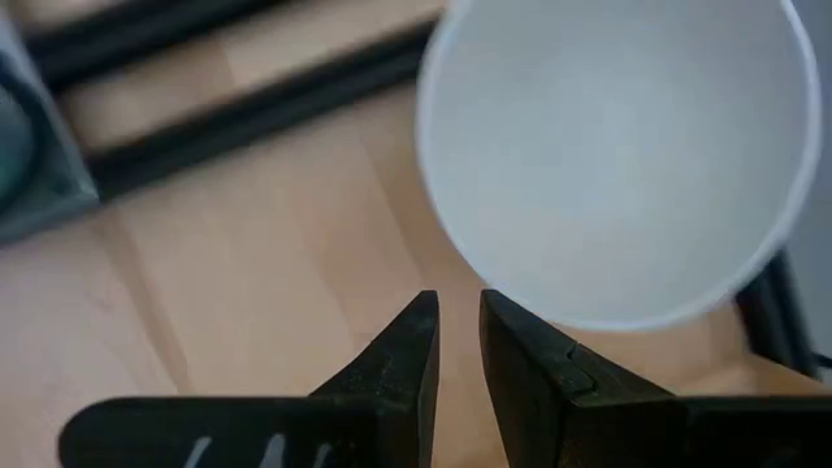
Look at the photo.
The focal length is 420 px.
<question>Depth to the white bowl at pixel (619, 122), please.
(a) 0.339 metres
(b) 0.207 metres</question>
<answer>b</answer>
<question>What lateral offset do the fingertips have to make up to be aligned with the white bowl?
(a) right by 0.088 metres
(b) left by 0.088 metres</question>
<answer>a</answer>
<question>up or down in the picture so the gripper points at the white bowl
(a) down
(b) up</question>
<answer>b</answer>
